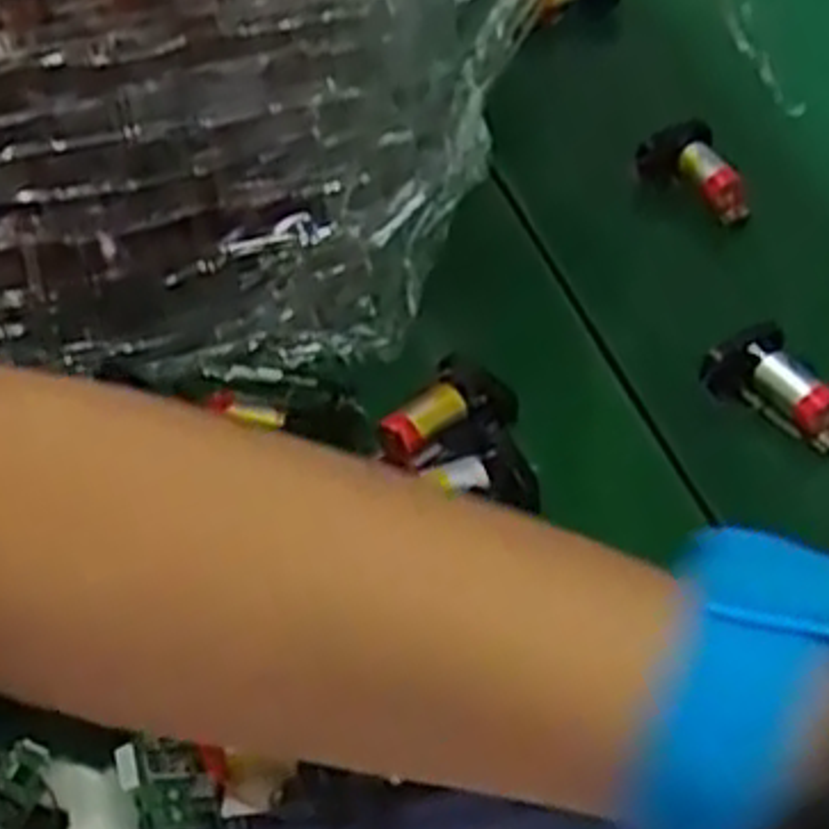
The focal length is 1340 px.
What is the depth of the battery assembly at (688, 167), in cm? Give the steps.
Edges: (636, 147), (750, 211)
Real size ≈ 5.3 cm
Size in pixels = sqrt((750 - 636)^2 + (211 - 147)^2) = 131 px
Distance = focal length * real size / size in pixels = 1340 * 5.3 / 131 = 54.2 cm
